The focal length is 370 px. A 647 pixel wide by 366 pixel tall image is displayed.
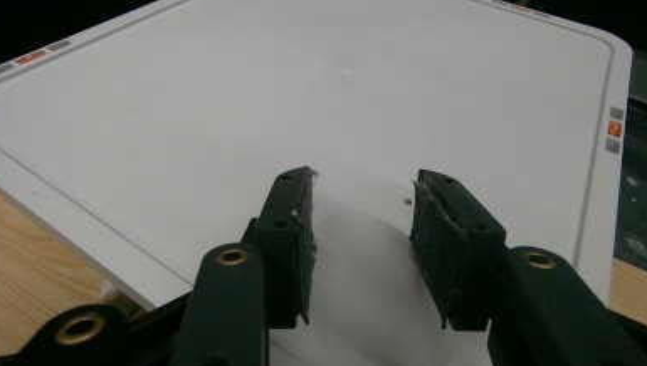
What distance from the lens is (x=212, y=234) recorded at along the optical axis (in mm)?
124

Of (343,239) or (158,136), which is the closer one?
(343,239)

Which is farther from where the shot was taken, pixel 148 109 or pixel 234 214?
pixel 148 109

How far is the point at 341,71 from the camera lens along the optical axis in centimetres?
20.0

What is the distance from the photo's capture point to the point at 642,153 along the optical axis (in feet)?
4.269

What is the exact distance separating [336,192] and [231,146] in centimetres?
5.0

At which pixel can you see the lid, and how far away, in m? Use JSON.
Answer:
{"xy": [315, 79], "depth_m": 0.193}

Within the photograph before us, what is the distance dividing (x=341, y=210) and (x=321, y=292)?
1.44 inches

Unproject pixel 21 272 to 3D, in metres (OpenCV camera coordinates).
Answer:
(-0.227, 0.068, 0.278)

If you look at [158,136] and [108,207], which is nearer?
[108,207]

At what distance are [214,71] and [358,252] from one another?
4.97 inches

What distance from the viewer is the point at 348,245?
126mm

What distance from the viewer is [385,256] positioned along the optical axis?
0.112m

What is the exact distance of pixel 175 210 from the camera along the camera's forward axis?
131 millimetres

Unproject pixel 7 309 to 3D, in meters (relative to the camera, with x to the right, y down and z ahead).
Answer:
(-0.221, 0.089, 0.259)

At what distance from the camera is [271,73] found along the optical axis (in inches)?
7.62

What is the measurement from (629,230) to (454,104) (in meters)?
1.243

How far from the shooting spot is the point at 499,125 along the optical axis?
0.570 ft
